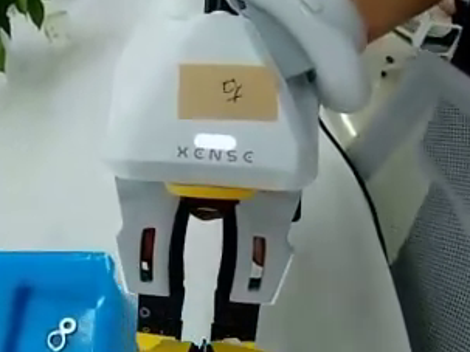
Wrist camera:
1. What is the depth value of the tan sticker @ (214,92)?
82 mm
